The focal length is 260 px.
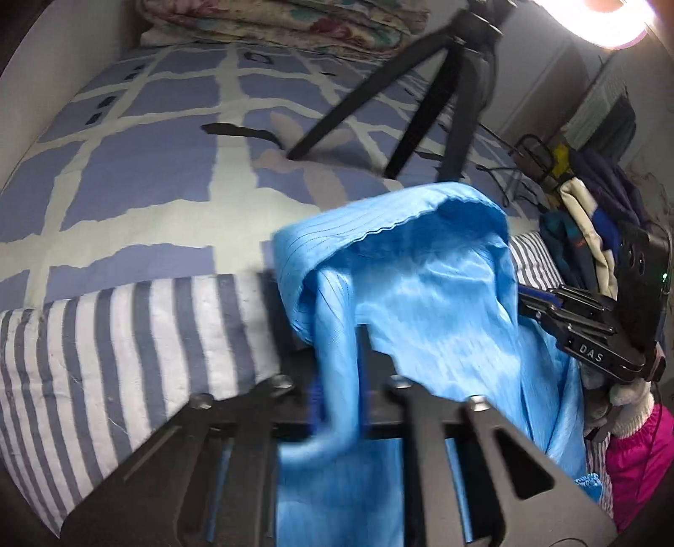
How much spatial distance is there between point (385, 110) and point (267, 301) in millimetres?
373

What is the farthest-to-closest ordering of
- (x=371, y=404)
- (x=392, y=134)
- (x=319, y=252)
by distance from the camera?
(x=392, y=134) → (x=319, y=252) → (x=371, y=404)

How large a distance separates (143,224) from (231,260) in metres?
0.07

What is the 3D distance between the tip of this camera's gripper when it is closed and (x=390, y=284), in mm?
40

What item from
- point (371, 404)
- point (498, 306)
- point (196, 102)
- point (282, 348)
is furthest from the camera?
point (196, 102)

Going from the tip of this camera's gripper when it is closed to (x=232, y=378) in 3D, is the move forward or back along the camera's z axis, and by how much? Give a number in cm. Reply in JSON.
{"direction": "back", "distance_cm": 2.9}

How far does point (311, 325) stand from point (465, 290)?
0.11m

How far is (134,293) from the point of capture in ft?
0.33

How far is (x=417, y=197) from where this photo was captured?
0.11 meters

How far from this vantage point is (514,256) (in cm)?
23.8

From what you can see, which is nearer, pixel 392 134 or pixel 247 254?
pixel 247 254

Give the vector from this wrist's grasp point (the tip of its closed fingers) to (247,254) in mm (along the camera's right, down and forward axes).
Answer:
(-52, -43, 14)

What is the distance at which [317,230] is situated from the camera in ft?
0.32

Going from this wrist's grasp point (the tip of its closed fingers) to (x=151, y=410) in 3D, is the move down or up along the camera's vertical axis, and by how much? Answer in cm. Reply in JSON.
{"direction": "down", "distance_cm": 2.9}

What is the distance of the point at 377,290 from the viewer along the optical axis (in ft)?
0.45

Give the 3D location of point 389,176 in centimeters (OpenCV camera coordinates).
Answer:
(5.3, -9.4, 25.2)

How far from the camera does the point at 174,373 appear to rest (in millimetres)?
95

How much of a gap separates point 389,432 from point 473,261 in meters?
0.13

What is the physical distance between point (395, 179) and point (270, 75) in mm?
256

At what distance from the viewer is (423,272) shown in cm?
14.7

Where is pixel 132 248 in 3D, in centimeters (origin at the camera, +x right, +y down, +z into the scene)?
(-12.2, -1.2, 11.9)

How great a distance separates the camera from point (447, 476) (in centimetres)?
4.0

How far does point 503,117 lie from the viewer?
144.4 cm

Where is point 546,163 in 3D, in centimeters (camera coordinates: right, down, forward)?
(148.3, -74.7, 128.7)

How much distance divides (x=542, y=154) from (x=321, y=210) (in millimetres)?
2006

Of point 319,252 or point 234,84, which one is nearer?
point 319,252

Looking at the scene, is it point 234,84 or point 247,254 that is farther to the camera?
point 234,84
